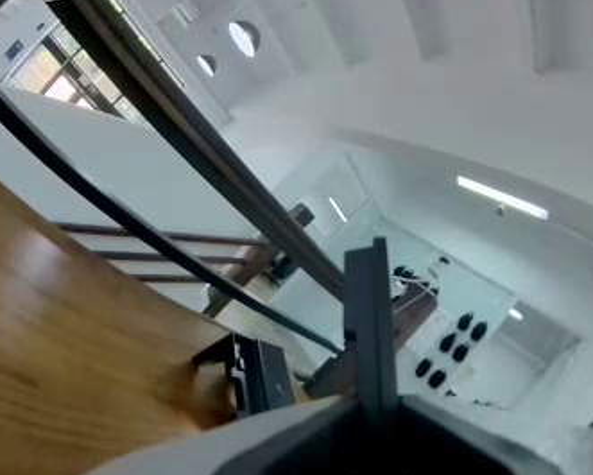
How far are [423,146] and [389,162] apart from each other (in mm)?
2350

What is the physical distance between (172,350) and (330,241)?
3.908 m

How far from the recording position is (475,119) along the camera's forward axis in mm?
1763

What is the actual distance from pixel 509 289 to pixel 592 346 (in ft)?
4.000

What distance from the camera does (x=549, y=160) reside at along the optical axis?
118.4 centimetres

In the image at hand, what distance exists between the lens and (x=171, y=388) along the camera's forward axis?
13.25 inches

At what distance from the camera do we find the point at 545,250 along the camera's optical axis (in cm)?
255.0

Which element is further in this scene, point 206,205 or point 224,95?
point 224,95

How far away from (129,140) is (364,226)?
352.2 cm

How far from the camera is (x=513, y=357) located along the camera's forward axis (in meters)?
4.346

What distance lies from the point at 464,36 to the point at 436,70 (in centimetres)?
54.6

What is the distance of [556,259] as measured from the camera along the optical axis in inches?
94.86

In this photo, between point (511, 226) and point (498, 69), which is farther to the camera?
point (511, 226)

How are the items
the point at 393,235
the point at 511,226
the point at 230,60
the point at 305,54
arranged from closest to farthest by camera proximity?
the point at 511,226 → the point at 393,235 → the point at 305,54 → the point at 230,60

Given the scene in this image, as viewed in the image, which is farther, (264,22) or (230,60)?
(230,60)

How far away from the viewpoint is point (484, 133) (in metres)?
1.624

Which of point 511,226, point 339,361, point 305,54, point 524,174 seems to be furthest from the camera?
point 305,54

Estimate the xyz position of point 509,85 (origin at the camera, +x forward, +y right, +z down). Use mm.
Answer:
(1796, 1801, -1460)

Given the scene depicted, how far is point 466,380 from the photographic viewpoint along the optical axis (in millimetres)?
4733

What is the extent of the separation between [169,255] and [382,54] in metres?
4.269

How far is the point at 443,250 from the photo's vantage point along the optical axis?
3.438 m

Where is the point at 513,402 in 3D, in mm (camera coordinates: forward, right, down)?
(3848, 4387, 3506)

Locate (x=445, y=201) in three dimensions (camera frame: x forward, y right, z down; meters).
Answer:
(3.864, 2.325, -0.622)
